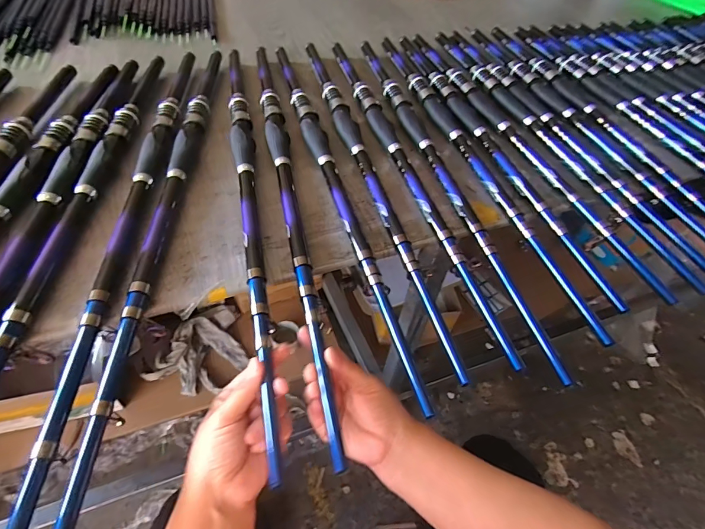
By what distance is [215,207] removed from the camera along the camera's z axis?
47.7 cm

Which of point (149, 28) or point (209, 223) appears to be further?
point (149, 28)

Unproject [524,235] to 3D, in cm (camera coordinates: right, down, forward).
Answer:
(20.2, -3.4, 47.7)

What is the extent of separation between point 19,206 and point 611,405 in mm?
1478

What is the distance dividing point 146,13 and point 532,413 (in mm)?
1376

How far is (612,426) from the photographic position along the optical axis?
3.877 ft

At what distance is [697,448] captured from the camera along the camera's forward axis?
117.4 cm

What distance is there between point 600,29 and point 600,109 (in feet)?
1.45

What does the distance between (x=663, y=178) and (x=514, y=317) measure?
73.7 cm

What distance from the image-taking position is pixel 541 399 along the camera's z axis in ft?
3.94

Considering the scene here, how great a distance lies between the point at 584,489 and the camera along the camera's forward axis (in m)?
1.07

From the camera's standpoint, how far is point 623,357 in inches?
52.19

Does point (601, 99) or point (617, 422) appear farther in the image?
point (617, 422)

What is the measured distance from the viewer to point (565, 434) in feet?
3.79

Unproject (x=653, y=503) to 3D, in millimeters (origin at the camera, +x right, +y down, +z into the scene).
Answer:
(784, 624, 1062)

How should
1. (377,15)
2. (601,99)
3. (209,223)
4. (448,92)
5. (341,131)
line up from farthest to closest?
(377,15) → (601,99) → (448,92) → (341,131) → (209,223)

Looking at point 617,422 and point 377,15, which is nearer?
point 377,15

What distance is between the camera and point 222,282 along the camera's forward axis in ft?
1.33

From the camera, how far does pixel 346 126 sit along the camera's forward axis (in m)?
0.58

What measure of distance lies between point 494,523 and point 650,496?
1.08 meters

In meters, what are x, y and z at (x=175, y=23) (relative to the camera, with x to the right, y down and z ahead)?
(-0.352, -0.478, 0.788)

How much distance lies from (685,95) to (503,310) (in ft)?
2.22

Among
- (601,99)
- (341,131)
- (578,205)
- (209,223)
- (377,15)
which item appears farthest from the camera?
(377,15)
